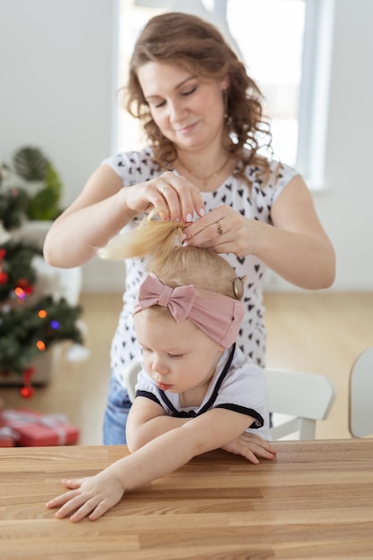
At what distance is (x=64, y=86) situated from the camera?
18.3 feet

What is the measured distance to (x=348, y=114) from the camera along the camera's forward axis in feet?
19.6

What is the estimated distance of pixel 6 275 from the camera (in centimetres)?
359

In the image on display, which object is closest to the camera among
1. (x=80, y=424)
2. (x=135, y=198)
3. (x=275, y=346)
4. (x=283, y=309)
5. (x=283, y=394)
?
(x=135, y=198)

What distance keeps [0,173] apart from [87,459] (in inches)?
107

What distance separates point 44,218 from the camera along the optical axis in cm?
482

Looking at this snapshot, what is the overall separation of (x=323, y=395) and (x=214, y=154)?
621 mm

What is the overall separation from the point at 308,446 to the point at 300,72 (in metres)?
5.22

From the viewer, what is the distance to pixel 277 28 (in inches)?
236

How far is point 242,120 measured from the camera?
1.85 meters

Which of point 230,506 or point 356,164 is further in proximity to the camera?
point 356,164

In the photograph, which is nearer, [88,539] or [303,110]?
[88,539]

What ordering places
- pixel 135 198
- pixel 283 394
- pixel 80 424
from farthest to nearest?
pixel 80 424, pixel 283 394, pixel 135 198

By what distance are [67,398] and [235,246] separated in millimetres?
2588

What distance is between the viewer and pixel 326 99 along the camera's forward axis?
19.4 feet

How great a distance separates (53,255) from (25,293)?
2.04 m

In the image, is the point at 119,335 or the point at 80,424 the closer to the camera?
the point at 119,335

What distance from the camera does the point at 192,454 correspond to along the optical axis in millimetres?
1196

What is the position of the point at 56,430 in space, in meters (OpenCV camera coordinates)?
(-0.55, 0.63, 3.18)

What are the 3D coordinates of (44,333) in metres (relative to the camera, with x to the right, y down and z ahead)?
(-0.68, 0.25, 3.62)

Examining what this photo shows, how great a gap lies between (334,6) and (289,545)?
5440mm

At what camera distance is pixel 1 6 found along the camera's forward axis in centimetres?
542

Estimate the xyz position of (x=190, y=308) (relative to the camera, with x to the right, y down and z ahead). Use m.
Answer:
(0.01, 0.04, 1.15)
